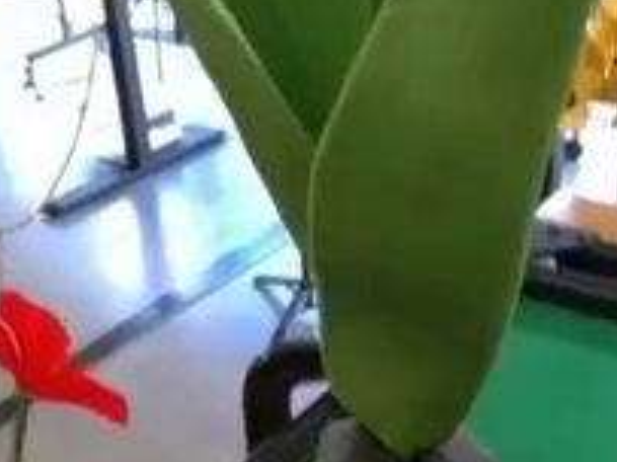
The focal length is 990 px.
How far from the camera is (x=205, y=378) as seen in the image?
2249 millimetres

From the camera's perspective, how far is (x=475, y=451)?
0.308ft

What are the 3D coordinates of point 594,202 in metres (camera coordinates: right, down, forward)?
(0.226, -0.022, 0.782)

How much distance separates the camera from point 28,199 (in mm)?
3254

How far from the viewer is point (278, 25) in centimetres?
10.4

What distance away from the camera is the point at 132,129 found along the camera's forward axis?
3.367 m

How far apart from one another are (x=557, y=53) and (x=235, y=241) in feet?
9.218

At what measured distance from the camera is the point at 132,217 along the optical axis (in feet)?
10.127

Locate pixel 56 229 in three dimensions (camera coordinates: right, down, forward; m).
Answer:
(-0.772, -0.001, 3.029)

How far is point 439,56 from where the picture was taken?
0.283 feet

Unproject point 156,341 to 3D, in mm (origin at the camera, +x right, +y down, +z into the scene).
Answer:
(-374, 275, 2418)

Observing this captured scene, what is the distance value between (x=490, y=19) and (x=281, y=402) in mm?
495

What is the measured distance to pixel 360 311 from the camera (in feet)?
0.316

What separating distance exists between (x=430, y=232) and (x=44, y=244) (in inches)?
116.66

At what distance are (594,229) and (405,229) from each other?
0.647 m

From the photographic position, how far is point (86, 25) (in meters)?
4.259
